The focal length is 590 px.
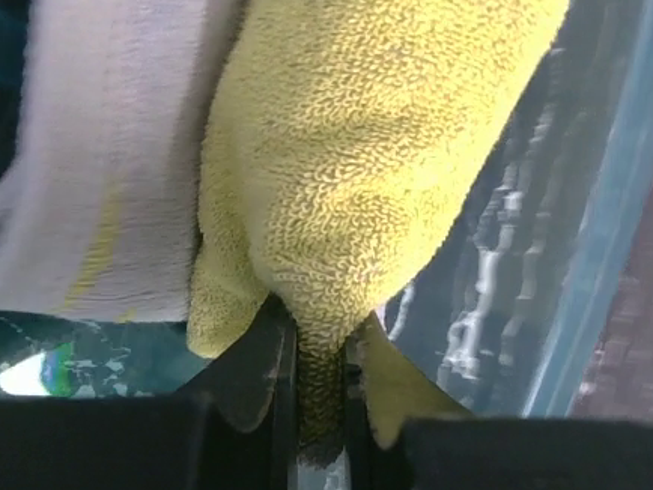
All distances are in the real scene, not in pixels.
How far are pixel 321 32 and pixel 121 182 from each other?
5.3 centimetres

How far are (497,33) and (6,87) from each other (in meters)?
0.103

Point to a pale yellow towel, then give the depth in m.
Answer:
(390, 87), 0.108 m

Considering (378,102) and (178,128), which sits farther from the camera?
(178,128)

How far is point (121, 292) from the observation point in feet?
0.441

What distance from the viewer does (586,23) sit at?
10.34 inches

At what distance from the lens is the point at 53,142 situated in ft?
0.380

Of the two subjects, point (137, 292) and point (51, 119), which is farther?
point (137, 292)

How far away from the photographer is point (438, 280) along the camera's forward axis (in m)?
0.243

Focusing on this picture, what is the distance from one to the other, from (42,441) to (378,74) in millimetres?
89

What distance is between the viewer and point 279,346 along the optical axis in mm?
102

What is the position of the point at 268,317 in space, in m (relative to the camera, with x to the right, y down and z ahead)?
(-0.011, 0.014, 0.117)

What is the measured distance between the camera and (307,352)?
0.361 ft

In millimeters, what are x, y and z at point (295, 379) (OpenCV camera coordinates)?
(-6, 24, 107)

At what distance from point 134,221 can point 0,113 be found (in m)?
0.036

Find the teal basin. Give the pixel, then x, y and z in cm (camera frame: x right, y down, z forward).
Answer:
[631,163], at (8.1, -2.2, 15.5)

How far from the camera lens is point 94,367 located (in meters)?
0.155

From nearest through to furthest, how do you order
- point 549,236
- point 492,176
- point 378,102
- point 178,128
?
1. point 378,102
2. point 178,128
3. point 492,176
4. point 549,236

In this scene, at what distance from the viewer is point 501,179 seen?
0.253 metres
